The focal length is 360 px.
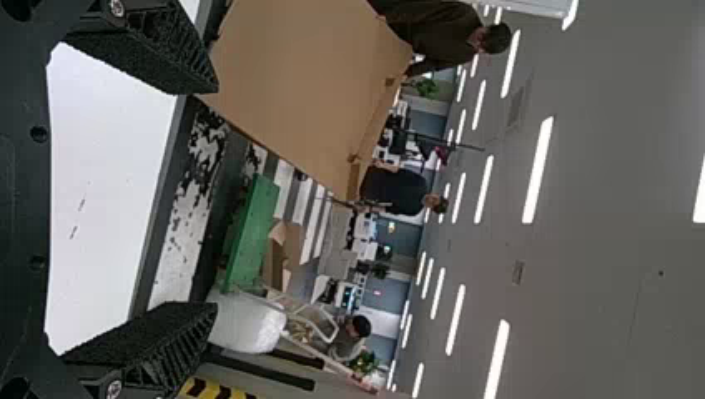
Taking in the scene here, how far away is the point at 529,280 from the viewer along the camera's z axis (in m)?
3.775

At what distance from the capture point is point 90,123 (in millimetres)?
449

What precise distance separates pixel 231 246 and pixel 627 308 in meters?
2.682

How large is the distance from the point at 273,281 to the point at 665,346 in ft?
8.842

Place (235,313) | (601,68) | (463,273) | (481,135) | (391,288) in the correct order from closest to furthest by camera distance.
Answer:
(235,313) < (601,68) < (463,273) < (481,135) < (391,288)

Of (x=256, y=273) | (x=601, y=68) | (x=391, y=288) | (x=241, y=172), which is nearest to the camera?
(x=241, y=172)

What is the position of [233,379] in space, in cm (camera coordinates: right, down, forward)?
(-82.3, 126.1, 247.8)

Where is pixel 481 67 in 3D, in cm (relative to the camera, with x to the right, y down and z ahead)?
(261.7, -266.2, 730.9)

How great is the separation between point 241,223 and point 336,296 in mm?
6368

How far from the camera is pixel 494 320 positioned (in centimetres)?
446.6

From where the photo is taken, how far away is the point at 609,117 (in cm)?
301.2

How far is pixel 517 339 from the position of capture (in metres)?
3.699

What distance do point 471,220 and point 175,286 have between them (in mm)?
5686

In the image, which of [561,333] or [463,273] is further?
[463,273]

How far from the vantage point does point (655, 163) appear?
2335mm

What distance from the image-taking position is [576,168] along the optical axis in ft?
11.056

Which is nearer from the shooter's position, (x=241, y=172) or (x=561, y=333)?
(x=241, y=172)

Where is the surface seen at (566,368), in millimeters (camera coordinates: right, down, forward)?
(1647, 1317, 2758)

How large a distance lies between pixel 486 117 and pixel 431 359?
4.780 m

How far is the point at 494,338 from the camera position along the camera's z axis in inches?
170.65

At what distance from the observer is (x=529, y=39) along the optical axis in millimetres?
5579

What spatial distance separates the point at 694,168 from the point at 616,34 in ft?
6.007
